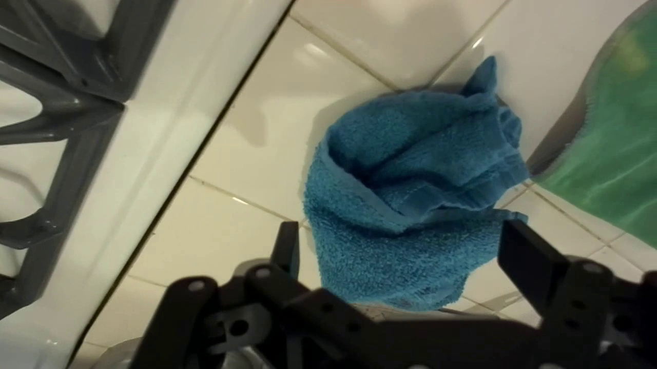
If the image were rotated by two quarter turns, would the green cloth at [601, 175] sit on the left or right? Left
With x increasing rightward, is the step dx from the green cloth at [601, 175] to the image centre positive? No
